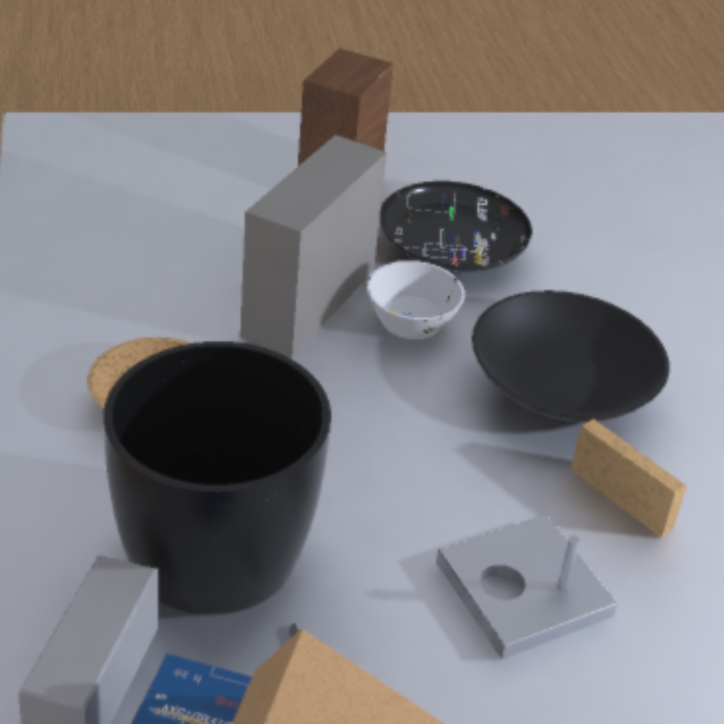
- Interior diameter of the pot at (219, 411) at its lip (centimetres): 10cm
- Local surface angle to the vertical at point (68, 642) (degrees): 90 degrees
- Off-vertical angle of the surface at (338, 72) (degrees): 90 degrees
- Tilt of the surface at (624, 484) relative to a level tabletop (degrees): 90 degrees
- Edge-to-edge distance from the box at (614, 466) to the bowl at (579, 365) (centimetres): 1cm
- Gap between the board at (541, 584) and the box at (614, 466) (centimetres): 5cm
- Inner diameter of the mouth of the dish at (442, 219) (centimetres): 11cm
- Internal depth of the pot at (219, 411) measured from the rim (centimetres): 10cm
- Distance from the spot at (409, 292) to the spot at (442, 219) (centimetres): 10cm
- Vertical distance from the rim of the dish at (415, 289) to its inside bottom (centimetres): 2cm
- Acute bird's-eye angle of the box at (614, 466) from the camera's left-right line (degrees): 48 degrees
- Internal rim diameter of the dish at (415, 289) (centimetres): 6cm
